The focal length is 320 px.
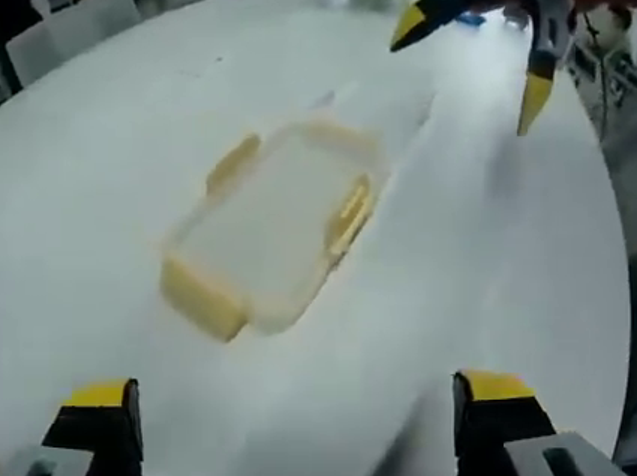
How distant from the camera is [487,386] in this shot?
3.51 inches

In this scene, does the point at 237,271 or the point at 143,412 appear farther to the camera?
the point at 237,271

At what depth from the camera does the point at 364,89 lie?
14.02 inches

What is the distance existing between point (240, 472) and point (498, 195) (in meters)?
0.284

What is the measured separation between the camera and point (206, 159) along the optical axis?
0.268 meters

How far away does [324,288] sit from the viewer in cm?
19.6

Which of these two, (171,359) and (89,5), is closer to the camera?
(171,359)

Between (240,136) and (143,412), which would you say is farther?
(240,136)

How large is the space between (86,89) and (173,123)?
0.299 metres

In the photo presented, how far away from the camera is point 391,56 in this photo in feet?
1.430

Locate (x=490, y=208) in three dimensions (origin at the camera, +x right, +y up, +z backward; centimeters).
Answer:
(14.7, 2.4, -24.1)

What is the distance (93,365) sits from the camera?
152 millimetres

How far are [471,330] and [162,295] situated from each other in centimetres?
19.9

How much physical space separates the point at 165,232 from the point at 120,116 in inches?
9.23

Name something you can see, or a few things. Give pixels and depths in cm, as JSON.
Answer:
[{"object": "round white desk", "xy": [80, 174], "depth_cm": 26.0}]

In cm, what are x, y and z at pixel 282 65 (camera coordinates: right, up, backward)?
(-4.8, 24.4, -39.9)

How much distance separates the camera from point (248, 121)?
0.304m

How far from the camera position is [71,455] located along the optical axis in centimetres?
11.2
